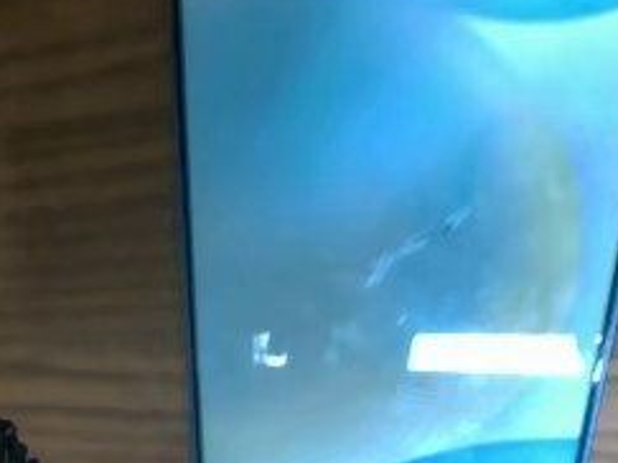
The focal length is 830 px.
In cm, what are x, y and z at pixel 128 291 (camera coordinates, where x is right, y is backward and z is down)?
(-3.4, -16.1, 1.1)

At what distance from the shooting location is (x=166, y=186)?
0.491 ft

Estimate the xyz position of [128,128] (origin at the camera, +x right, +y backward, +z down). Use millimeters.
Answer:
(-31, -145, -18)

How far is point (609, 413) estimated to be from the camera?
163 mm

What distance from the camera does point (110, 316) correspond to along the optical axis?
0.539 feet

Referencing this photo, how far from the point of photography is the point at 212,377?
153 mm

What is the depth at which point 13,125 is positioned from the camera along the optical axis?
0.482 ft

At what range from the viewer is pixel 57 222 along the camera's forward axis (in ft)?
0.510

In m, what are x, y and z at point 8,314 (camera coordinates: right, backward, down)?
(-0.058, -0.166, 0.016)

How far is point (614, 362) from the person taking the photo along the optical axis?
0.517ft

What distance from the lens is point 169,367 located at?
0.553 ft

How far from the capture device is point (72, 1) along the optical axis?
0.444 feet
